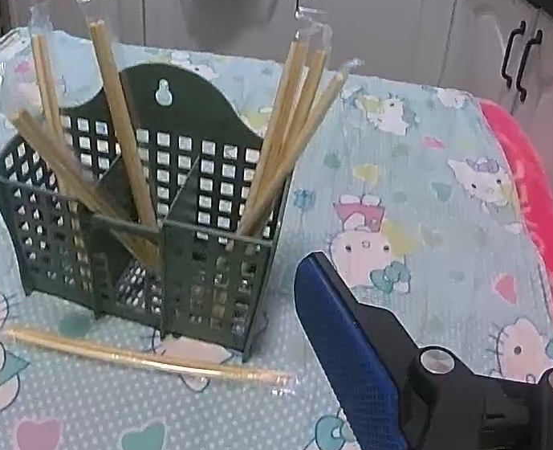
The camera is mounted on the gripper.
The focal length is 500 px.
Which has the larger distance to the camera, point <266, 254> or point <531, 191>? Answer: point <531, 191>
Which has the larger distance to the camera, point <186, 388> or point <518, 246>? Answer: point <518, 246>
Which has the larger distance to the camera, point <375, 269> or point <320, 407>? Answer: point <375, 269>
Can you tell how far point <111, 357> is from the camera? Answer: 299 millimetres
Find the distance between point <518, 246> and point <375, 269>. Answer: 153 millimetres
